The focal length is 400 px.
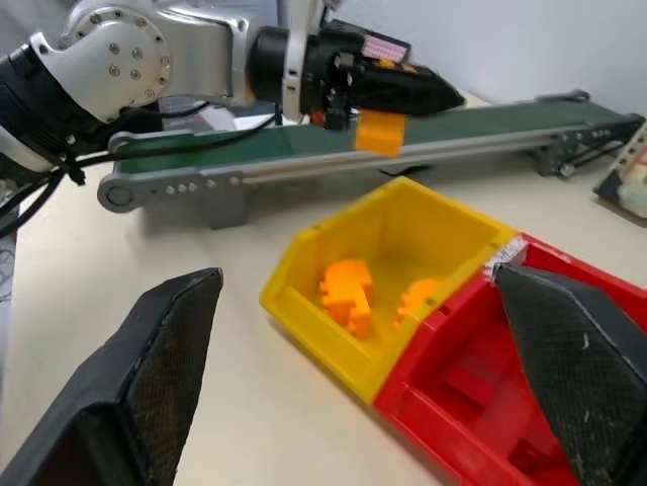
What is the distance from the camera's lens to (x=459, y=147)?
46.3 centimetres

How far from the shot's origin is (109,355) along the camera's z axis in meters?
0.063

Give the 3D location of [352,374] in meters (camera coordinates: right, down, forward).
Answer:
(0.022, 0.085, 0.257)

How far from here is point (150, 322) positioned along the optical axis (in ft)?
0.228

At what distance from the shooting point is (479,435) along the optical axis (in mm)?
240

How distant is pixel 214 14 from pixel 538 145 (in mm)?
443

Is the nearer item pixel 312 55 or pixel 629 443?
pixel 629 443

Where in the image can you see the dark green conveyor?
(486, 118)

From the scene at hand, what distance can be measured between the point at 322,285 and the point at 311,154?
16.2 centimetres

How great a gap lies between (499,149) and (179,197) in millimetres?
380

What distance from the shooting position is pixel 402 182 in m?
0.359

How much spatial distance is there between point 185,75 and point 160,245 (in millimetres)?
206

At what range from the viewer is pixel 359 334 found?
0.308 m

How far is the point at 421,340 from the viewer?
22.5cm

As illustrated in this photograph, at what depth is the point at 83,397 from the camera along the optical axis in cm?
5.7

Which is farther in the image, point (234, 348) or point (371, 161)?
point (371, 161)

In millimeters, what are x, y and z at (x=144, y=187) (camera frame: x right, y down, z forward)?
(-161, -51, 367)

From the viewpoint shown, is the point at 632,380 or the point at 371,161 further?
the point at 371,161
